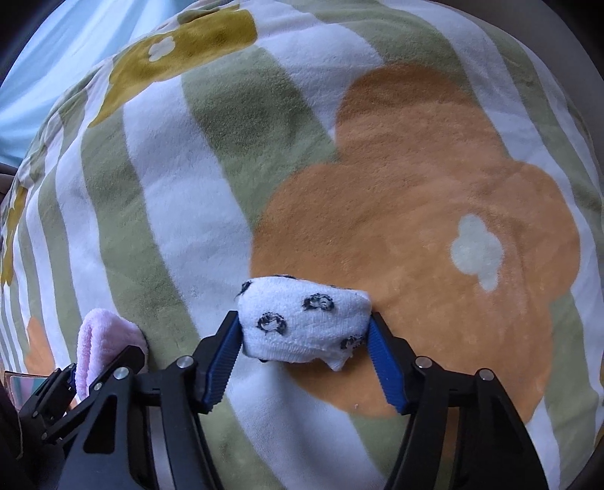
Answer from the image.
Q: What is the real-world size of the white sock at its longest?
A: 0.064 metres.
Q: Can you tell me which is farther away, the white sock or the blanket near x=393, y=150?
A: The blanket.
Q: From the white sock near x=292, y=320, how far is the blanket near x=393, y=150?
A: 0.117 metres.
